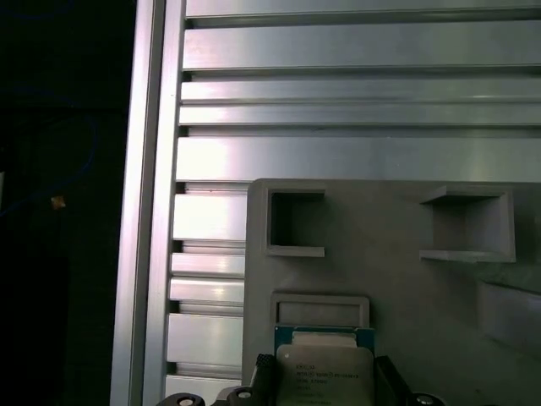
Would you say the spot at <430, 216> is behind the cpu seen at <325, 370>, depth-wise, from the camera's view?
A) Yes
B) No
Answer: A)
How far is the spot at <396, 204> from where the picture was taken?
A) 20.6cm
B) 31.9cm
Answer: A)
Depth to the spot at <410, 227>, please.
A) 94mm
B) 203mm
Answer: B)
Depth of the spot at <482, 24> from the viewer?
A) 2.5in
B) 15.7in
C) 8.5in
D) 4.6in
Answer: C)
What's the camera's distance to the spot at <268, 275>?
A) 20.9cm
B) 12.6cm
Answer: A)
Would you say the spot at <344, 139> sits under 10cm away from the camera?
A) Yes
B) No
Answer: B)
